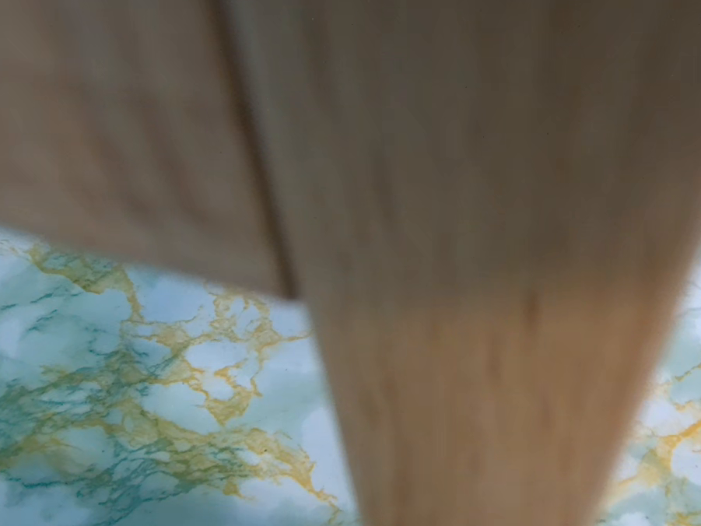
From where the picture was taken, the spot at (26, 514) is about 9 inches away.
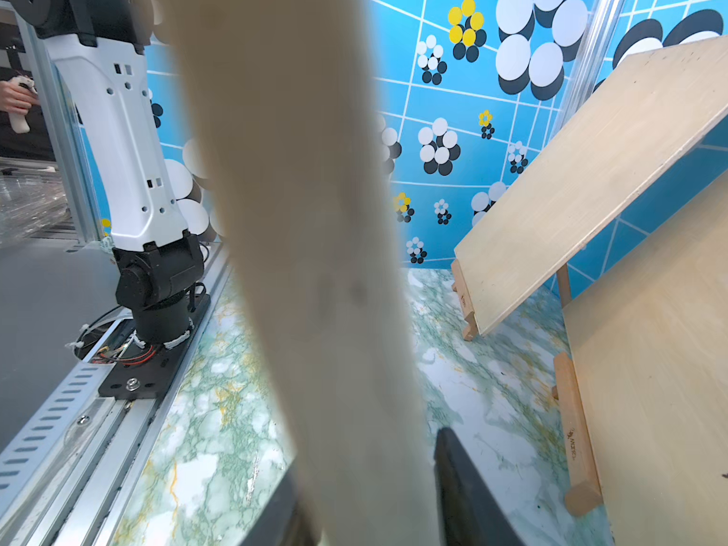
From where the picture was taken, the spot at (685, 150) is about 13 inches away.
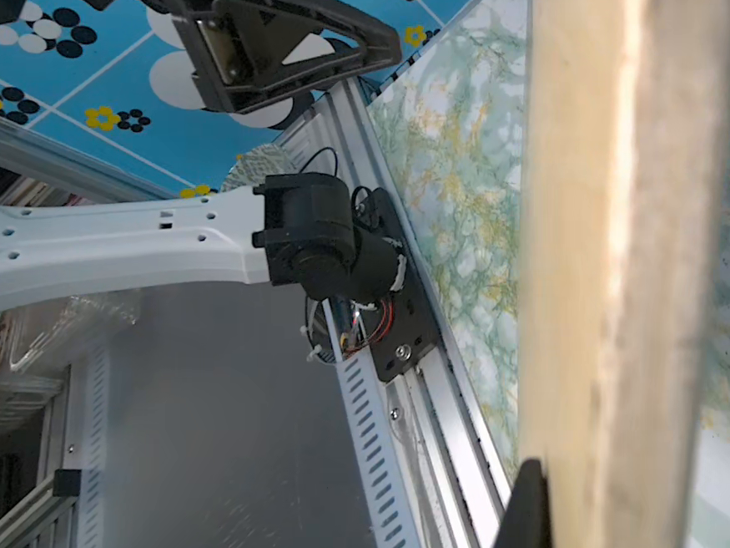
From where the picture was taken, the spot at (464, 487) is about 18 inches away.
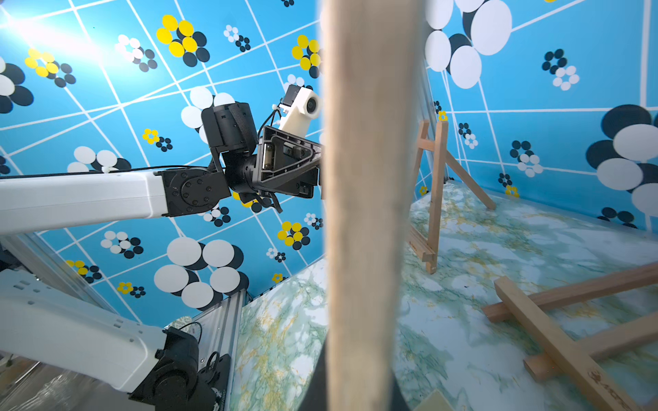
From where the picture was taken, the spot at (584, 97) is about 15 inches away.
